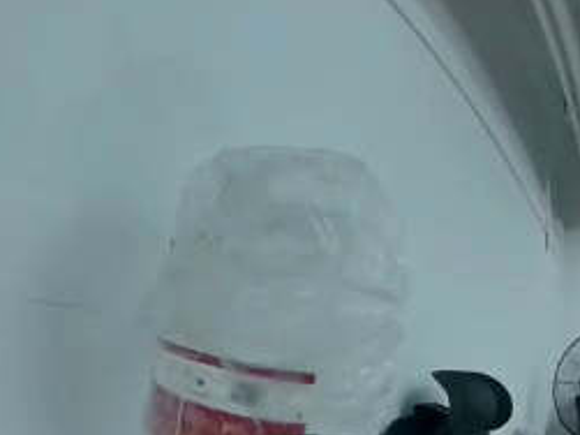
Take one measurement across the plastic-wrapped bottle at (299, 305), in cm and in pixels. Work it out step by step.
Actual span: about 21.3 cm
Opposite edges: (157, 296), (401, 313)
Apparent span = sqrt((401 - 157)^2 + (313 - 296)^2) = 245 px
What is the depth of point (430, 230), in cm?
92.4
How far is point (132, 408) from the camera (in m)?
0.386
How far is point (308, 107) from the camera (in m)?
0.609
